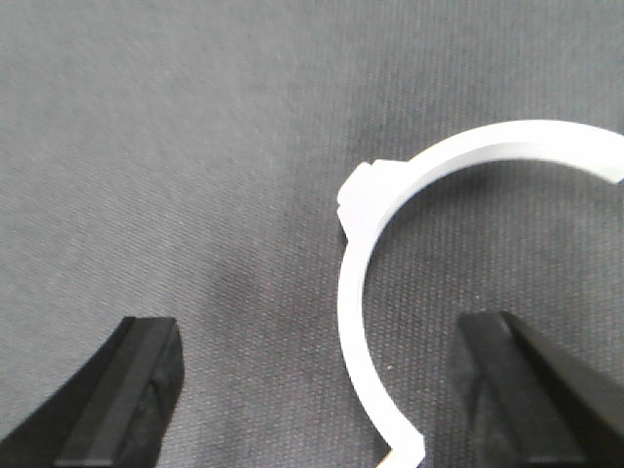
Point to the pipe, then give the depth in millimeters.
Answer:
[458,150], 152 millimeters

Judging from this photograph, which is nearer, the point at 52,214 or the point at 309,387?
the point at 309,387

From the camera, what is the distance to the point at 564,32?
188 millimetres

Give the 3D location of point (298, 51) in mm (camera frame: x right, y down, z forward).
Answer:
(-6, -74, 216)

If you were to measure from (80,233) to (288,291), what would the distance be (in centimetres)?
10.4

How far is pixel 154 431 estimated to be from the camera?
0.090 meters

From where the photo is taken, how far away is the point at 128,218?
0.220 m

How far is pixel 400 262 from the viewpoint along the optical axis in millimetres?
185

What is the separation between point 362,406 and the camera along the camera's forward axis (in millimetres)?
177

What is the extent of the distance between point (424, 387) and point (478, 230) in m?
0.060

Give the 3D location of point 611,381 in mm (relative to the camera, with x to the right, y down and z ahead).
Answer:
(49, 27, 79)

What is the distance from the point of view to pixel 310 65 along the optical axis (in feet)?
0.697

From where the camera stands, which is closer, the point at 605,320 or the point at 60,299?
the point at 605,320

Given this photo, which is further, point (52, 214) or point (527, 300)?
point (52, 214)

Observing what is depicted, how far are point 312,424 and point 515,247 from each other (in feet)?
0.325

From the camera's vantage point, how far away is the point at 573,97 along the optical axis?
18.2 cm

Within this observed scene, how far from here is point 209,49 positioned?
0.228 meters

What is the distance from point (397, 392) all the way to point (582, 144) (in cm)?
10.3
